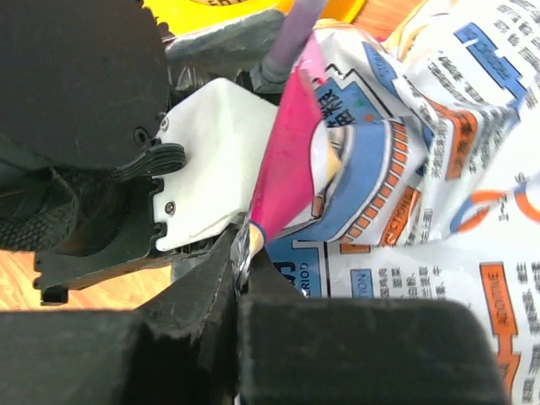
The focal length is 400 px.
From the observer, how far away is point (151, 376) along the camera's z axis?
4.4 cm

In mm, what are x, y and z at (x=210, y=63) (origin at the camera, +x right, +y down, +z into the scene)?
(-25, -57, 161)

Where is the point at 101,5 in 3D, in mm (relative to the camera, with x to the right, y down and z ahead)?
(-39, -45, 88)

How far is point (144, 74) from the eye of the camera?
10.2cm

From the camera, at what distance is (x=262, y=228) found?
0.398ft

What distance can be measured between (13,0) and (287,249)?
0.360 ft

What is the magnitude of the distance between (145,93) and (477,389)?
98mm

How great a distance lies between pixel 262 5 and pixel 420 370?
30.4cm

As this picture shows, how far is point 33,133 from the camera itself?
7.9cm

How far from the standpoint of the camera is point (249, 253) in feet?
0.387

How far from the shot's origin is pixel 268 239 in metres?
0.123

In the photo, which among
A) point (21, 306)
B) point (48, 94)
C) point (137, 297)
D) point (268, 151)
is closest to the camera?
point (48, 94)

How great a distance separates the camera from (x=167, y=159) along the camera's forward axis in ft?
0.511

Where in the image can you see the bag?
(515, 205)

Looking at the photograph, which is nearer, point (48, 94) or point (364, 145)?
point (48, 94)

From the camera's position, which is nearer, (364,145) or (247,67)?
(364,145)

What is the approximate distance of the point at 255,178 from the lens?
0.145 metres

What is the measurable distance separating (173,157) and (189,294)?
0.263ft
